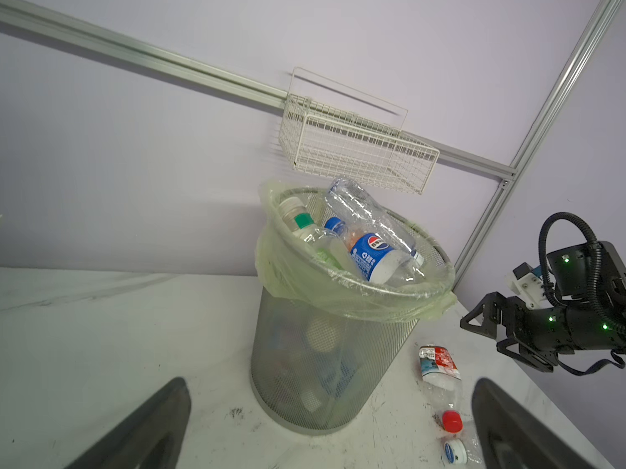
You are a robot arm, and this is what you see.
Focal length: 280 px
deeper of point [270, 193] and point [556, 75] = point [556, 75]
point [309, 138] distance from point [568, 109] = 689 mm
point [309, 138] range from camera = 588 mm
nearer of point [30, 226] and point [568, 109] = point [30, 226]
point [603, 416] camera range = 575 mm
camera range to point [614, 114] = 594 mm
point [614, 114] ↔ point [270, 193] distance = 810 mm
